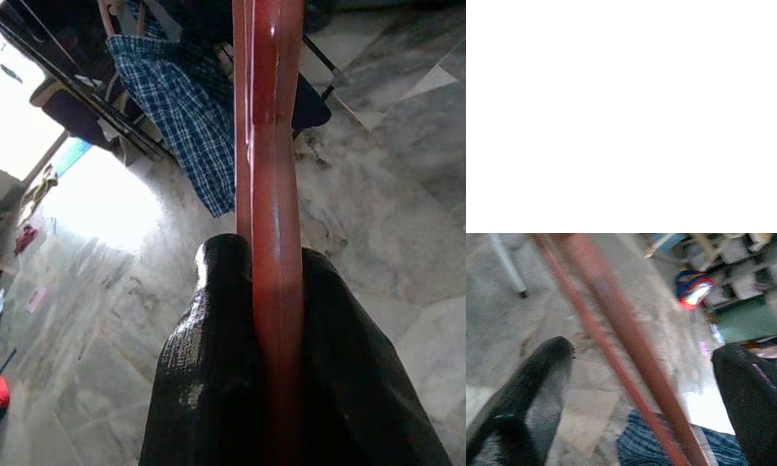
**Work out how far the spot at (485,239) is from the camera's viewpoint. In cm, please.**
approximately 86 centimetres

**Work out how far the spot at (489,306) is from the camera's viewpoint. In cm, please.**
approximately 82 centimetres

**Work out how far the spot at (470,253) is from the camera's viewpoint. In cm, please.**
approximately 83 centimetres

